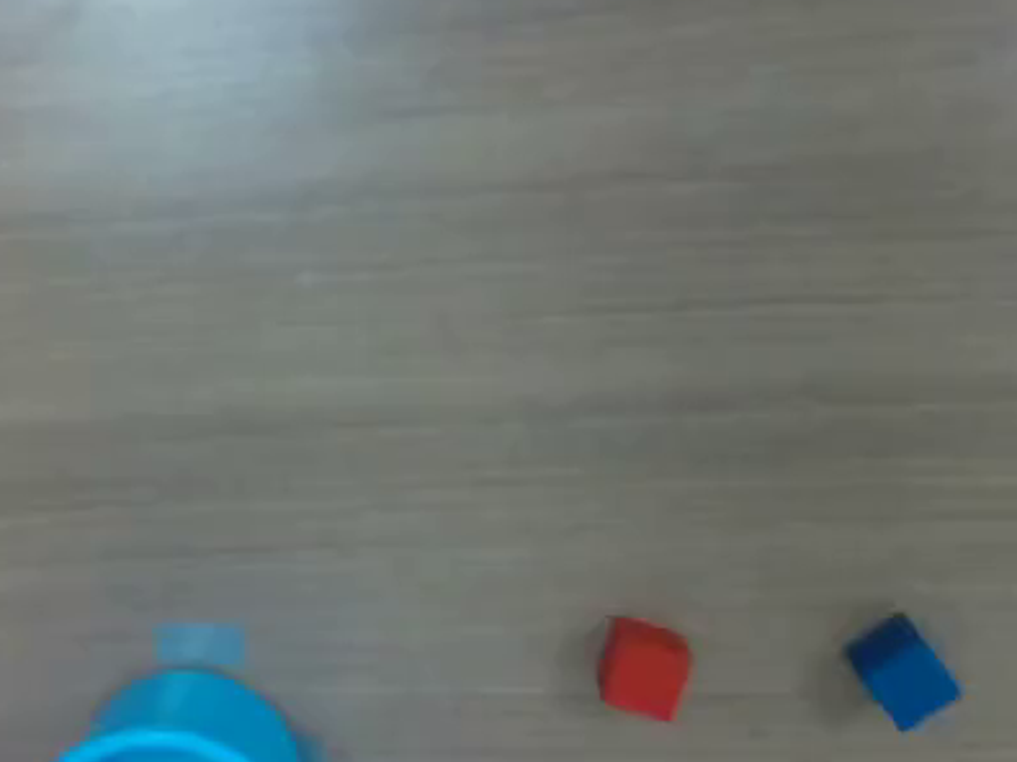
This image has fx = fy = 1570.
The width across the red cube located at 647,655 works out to 0.029 m.
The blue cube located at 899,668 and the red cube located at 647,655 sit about 0.084 m from each other.
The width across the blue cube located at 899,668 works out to 0.024 m.
